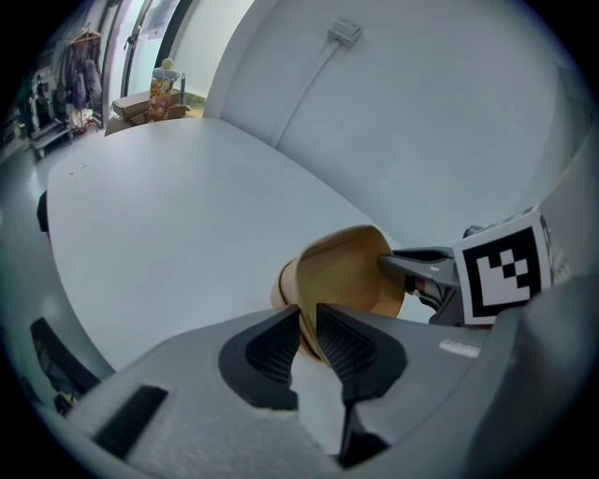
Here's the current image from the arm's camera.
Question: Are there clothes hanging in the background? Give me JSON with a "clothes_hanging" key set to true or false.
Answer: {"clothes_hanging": true}

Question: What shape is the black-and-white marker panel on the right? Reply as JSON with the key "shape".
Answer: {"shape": "square"}

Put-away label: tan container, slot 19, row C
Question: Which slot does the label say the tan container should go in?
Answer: Slot 19

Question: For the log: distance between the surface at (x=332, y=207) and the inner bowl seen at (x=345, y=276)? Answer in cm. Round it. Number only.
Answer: 29

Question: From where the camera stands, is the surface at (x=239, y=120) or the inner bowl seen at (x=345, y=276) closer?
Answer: inner bowl seen at (x=345, y=276)

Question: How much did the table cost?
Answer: I can't tell the table's price from a photo.

